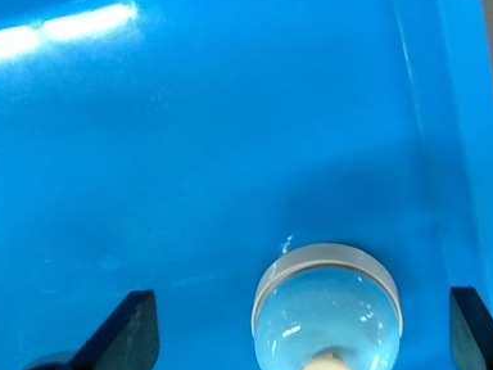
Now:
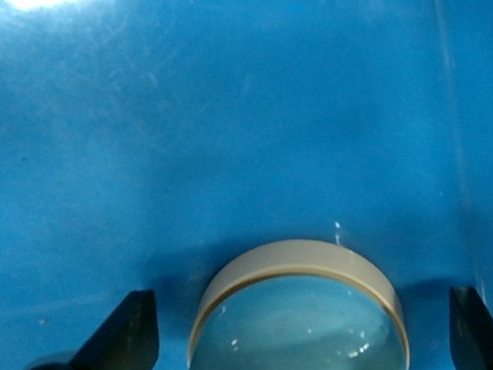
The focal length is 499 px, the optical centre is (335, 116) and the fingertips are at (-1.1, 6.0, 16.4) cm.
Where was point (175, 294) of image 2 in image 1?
[239, 283]
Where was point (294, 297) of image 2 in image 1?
[322, 282]
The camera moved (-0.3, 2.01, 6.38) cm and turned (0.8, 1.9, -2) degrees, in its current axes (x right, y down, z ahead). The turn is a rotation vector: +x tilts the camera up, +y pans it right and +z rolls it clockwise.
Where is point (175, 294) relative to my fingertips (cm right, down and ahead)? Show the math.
In image 1: (239, 283)
Lens distortion: small
Without the rotation = (239, 283) rotated by (-0.8, -1.9, 2) degrees = (215, 288)
Parallax in x = 215 − 175 = 40 px
Pixels from centre = 215 − 335 = -120 px
Depth = (focal length × move right − pixels from centre × move ahead) ÷ parallax = (499 × (-0.3) − (-120) × 6.38) ÷ 40 = (-149.7 − (-765.6)) ÷ 40 = 615.9 ÷ 40 = 15.4 cm
Right of the camera = (x − centre x) × depth ÷ focal length = (175 − 335) × 15.4 ÷ 499 = -4.9 cm
Down from the camera = (y − centre y) × depth ÷ focal length = (294 − 116) × 15.4 ÷ 499 = 5.5 cm
From the fingertips = (right, down, depth) − fingertips = (-4.9, 5.5, 15.4) − (-1.1, 6.0, 16.4) = (-3.8, -0.5, -1.0) cm
Between the fingers? maybe
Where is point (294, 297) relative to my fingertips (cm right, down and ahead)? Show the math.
In image 1: (322, 282)
Lens distortion: small
Without the rotation = (322, 282) rotated by (-0.8, -1.9, 2) degrees = (299, 289)
Parallax in y = 289 − 297 = -8 px, too small to triangulate
Depth ≈ 12.9 cm
Right of the camera = (x − centre x) × depth ÷ focal length = (294 − 335) × 12.9 ÷ 499 = -1.1 cm
Down from the camera = (y − centre y) × depth ÷ focal length = (297 − 116) × 12.9 ÷ 499 = 4.7 cm
From the fingertips = (right, down, depth) − fingertips = (-1.1, 4.7, 12.9) − (-1.1, 6.0, 16.4) = (0.0, -1.3, -3.5) cm
Between the fingers? maybe
